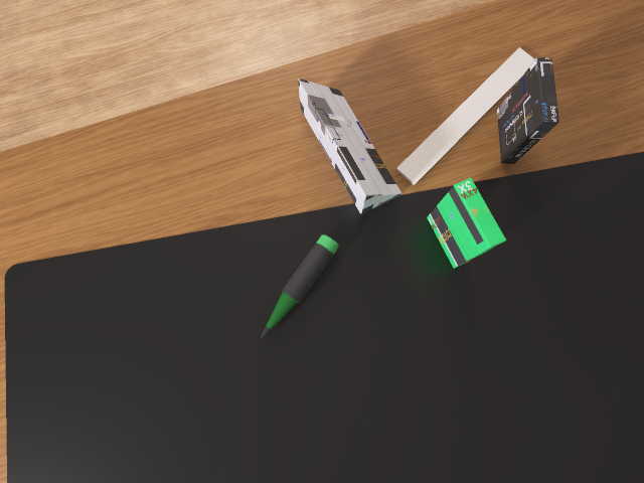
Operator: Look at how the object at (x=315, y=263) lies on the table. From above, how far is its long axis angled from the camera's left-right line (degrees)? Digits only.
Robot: 55
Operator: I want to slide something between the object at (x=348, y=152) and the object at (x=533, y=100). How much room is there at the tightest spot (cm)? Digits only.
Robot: 10.2
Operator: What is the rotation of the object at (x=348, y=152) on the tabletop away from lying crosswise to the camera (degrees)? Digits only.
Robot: 62
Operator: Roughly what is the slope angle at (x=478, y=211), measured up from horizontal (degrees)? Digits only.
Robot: 1
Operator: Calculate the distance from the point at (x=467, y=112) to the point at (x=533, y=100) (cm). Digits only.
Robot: 7.8
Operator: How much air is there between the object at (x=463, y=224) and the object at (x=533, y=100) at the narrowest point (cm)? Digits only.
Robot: 8.0
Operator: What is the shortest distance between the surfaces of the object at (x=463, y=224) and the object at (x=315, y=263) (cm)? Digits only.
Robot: 8.8
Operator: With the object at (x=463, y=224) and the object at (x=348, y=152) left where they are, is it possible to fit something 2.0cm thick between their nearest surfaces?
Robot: yes
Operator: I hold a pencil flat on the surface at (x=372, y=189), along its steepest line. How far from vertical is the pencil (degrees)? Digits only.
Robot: 42
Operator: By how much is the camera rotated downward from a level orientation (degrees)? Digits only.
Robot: 76
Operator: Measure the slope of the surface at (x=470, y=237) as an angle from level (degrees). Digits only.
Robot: 90
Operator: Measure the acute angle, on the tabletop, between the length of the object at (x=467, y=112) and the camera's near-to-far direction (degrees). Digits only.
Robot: 43
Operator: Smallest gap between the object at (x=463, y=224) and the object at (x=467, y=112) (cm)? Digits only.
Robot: 3.4
